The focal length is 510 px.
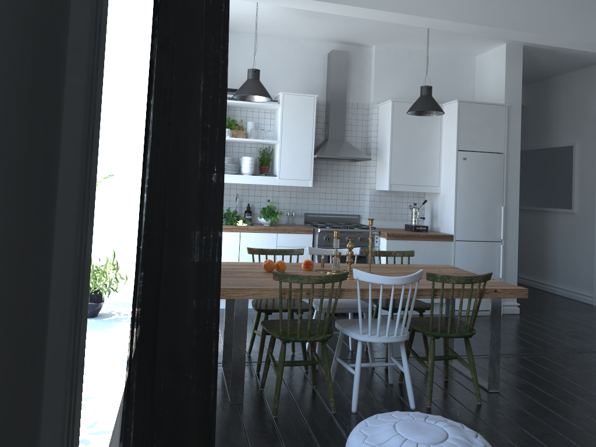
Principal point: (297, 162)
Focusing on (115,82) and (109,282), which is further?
(115,82)

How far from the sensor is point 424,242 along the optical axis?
18.2 feet

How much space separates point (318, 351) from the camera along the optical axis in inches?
147

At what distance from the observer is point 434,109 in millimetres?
5107

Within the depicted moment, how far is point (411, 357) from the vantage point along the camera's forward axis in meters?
4.08

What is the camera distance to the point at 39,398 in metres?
0.60

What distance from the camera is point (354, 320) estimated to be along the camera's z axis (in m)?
3.44

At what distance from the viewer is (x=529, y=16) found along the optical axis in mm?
4307

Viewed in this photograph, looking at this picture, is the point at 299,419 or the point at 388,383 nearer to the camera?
the point at 299,419

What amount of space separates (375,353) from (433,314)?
1.68m

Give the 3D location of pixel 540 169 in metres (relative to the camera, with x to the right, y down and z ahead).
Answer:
(3.59, 0.11, 7.58)

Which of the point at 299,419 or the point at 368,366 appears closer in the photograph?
the point at 299,419

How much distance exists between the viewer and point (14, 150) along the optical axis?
1.51ft

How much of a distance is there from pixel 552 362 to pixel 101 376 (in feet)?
12.8

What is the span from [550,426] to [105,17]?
331 cm

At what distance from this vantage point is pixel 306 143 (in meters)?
5.76

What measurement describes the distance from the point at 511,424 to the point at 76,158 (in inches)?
125

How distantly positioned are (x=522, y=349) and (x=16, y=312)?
4773 millimetres

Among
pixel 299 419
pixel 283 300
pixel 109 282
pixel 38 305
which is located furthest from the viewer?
pixel 283 300

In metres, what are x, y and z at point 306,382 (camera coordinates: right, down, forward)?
(0.06, 1.49, 3.46)

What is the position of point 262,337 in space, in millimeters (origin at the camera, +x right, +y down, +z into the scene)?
(-250, 1240, 3634)

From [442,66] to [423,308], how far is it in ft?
11.6

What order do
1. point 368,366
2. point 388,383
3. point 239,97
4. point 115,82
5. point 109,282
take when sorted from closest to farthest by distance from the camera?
point 109,282 → point 115,82 → point 368,366 → point 388,383 → point 239,97
